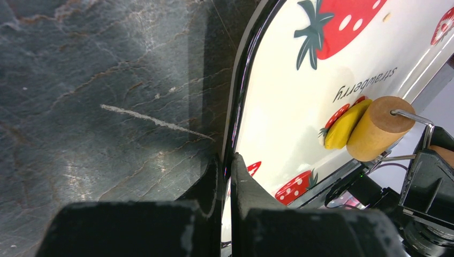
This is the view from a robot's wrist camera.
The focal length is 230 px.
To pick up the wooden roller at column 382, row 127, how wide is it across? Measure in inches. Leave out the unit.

1.6

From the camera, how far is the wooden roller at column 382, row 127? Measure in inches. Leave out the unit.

8.9

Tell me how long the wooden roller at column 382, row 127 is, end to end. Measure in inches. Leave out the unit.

3.1

